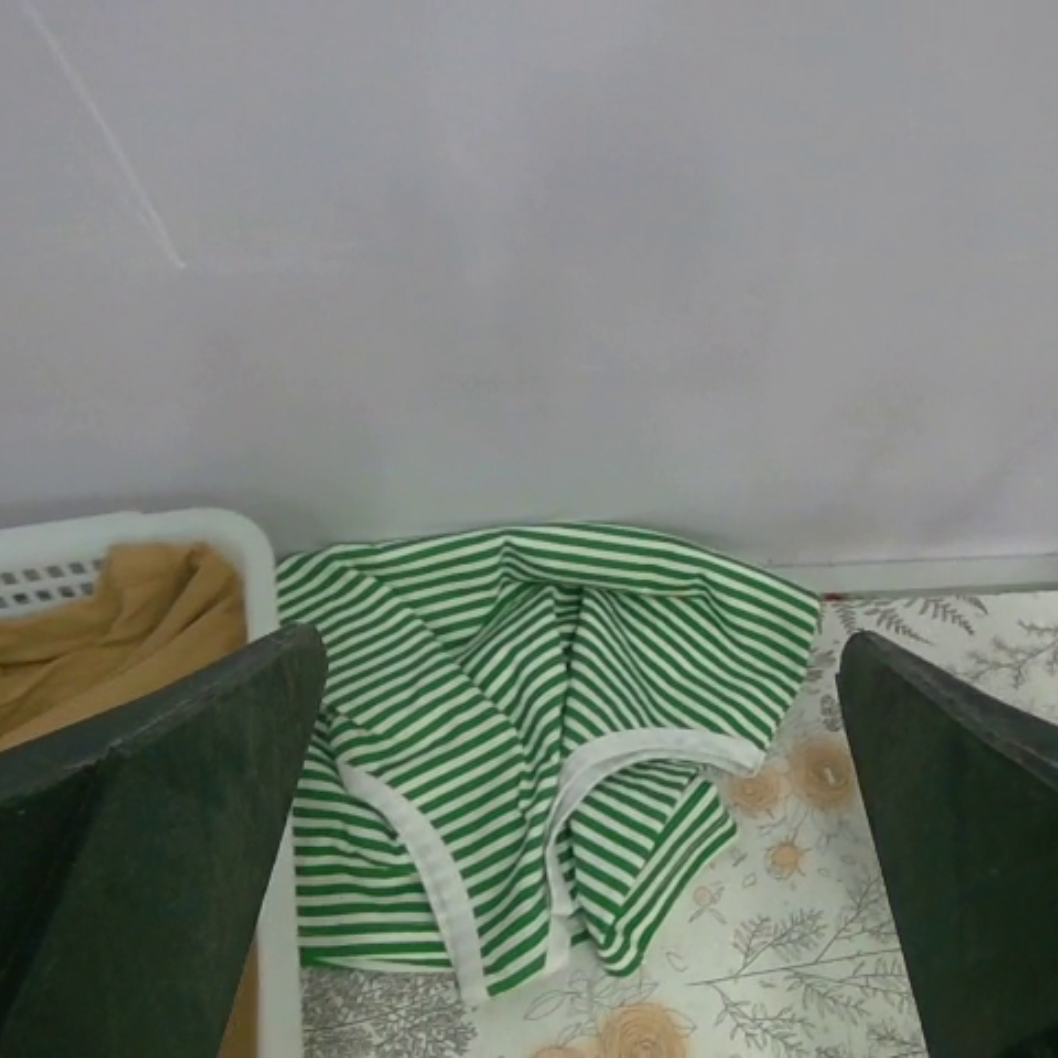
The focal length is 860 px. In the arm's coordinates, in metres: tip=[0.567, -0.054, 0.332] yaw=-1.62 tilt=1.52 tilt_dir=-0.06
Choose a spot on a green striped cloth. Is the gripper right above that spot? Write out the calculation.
Green striped cloth: at (545, 730)
Spot straight below the gripper: (527, 976)
Offset right in the picture ≈ 0.005 m
Offset up in the picture ≈ 0.114 m
Picture right, in the arm's axes = (cos(yaw), sin(yaw)) = (cos(-1.62), sin(-1.62)) = (-0.049, -0.999)
Picture up, in the arm's axes = (-sin(yaw), cos(yaw)) = (0.999, -0.049)
Move = offset right × picture right + offset up × picture up = 0.005 × (-0.049, -0.999) + 0.114 × (0.999, -0.049) = (0.114, -0.011) m
New position = tip + move = (0.567, -0.054) + (0.114, -0.011) = (0.681, -0.065) m
Length of the move = √(0.114² + (-0.011)²) = 0.115 m
Lined up (within 0.02 m)? 0.115 ≥ 0.02, so no
